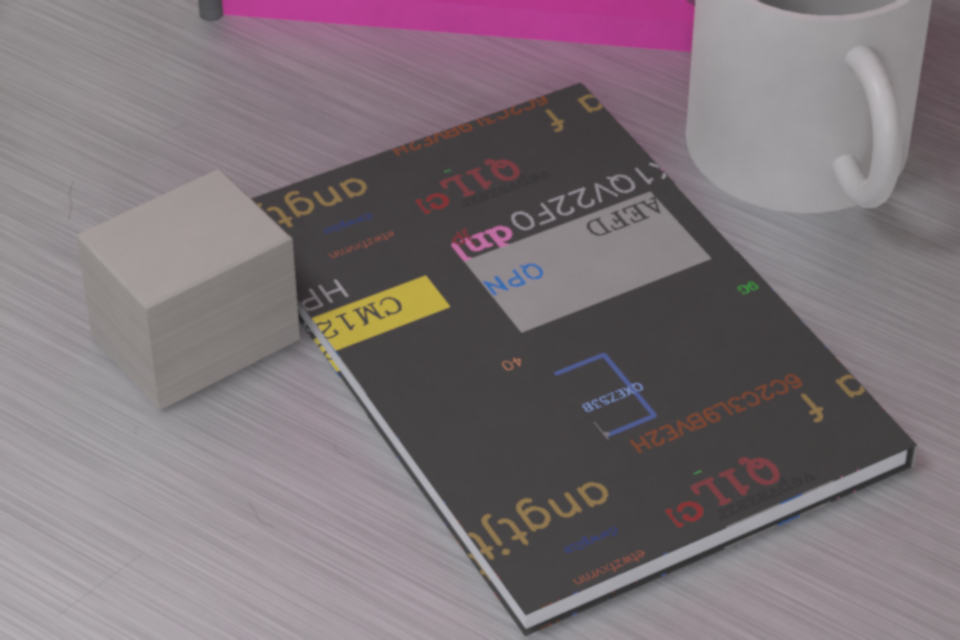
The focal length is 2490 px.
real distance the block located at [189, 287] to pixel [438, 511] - 112 millimeters.
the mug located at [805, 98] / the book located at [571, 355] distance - 129 millimeters.
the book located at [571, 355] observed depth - 860 millimeters.
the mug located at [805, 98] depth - 892 millimeters.
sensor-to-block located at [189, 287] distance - 829 millimeters.
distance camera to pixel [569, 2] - 999 millimeters.
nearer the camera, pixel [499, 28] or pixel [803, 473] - Pixel [803, 473].
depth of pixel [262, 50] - 1001 millimeters.
